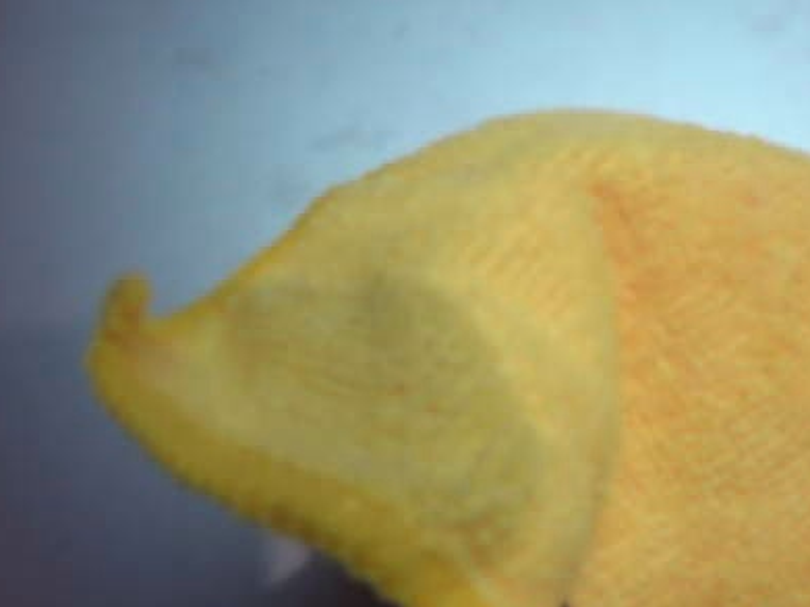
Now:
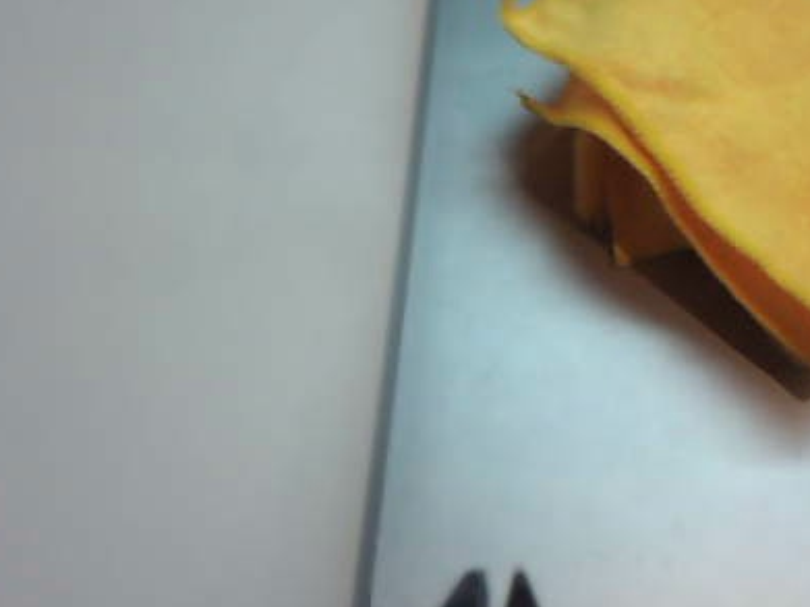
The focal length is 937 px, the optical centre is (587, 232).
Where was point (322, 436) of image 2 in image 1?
out of view
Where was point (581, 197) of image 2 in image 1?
out of view
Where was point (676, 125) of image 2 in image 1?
out of view
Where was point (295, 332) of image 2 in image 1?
out of view
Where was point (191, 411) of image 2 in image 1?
out of view
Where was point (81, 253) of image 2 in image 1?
out of view
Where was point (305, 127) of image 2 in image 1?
out of view
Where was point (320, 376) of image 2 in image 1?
out of view
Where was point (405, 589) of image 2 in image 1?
out of view
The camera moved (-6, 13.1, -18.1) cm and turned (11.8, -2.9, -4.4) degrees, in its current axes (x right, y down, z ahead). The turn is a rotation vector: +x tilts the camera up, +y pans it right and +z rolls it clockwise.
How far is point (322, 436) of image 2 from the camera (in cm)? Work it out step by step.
Same point in image 1: out of view, so can't triangulate
Depth ≈ 27.2 cm
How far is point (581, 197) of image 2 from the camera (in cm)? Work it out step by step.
Same point in image 1: out of view, so can't triangulate
Depth ≈ 28.6 cm
